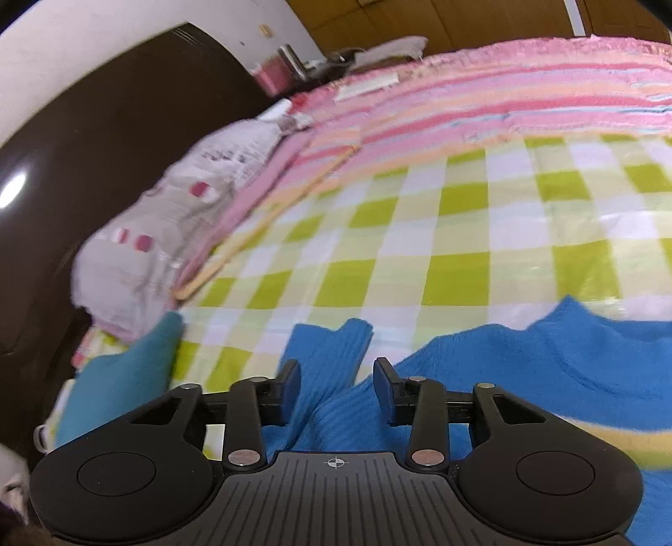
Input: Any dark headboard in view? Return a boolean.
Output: true
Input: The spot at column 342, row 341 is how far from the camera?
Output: 0.253 meters
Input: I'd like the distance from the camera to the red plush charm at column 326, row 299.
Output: red plush charm not found
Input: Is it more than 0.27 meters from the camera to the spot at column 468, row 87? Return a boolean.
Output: true
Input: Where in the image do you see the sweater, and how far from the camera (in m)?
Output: column 547, row 368, 0.154 meters
